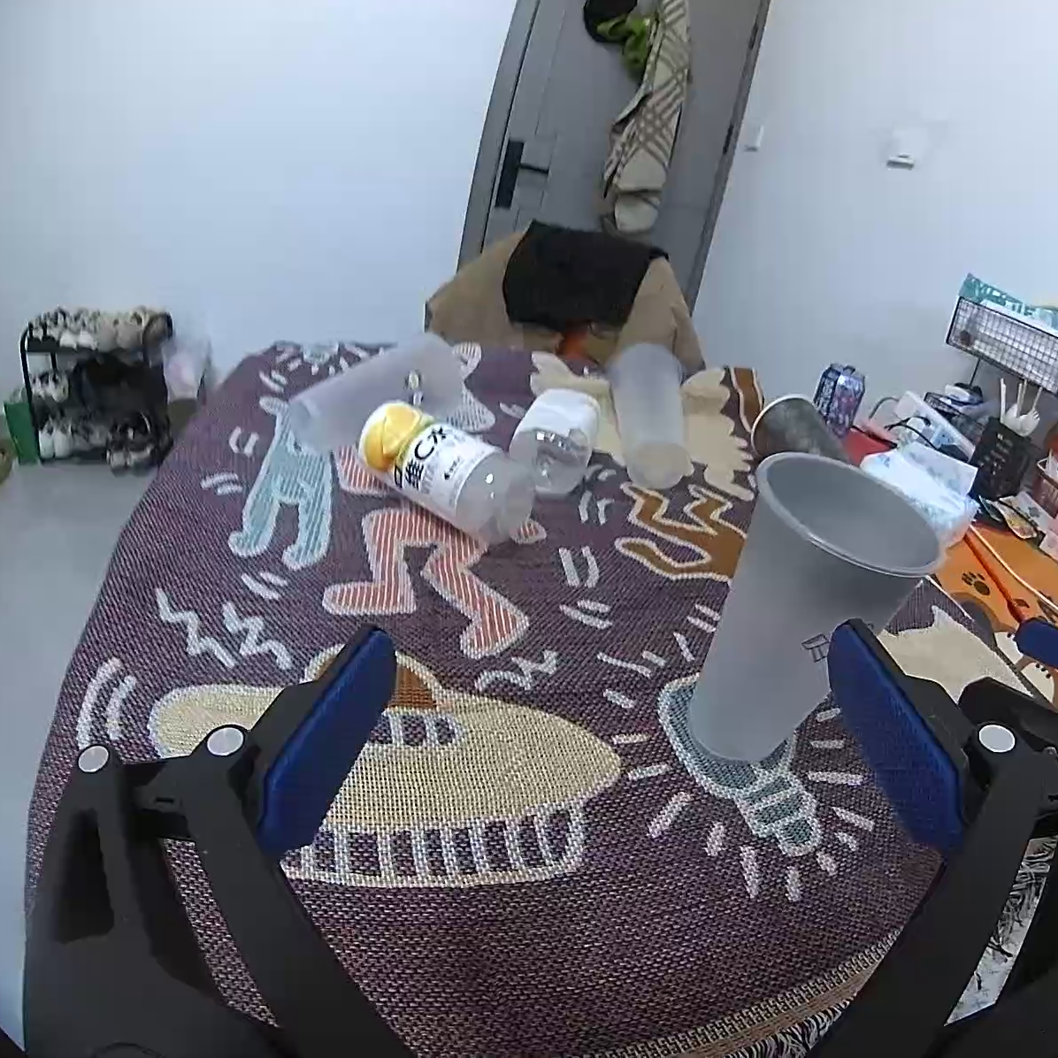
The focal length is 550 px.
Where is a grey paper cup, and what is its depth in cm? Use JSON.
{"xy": [832, 552], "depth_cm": 17.5}
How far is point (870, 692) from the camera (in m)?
0.090
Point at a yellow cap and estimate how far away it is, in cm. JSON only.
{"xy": [395, 421], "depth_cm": 37.8}
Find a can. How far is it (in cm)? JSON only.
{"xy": [842, 388], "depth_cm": 68.0}
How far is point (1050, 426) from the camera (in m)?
0.704
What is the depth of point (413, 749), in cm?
22.1
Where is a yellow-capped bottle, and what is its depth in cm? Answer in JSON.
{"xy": [444, 469], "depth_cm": 35.4}
